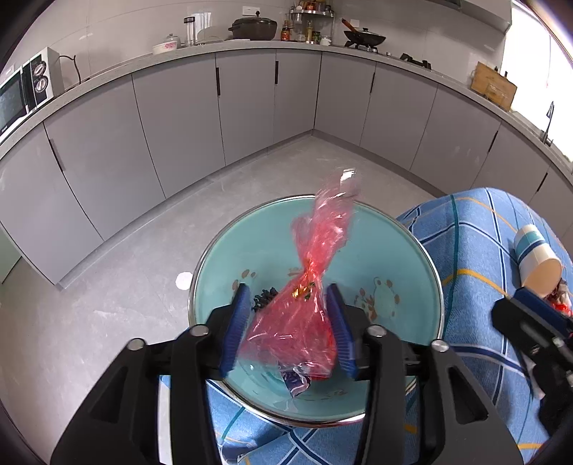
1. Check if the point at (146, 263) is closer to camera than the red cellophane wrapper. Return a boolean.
false
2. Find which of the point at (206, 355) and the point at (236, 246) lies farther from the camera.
Looks like the point at (236, 246).
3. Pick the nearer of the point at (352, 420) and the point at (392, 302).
The point at (352, 420) sits closer.
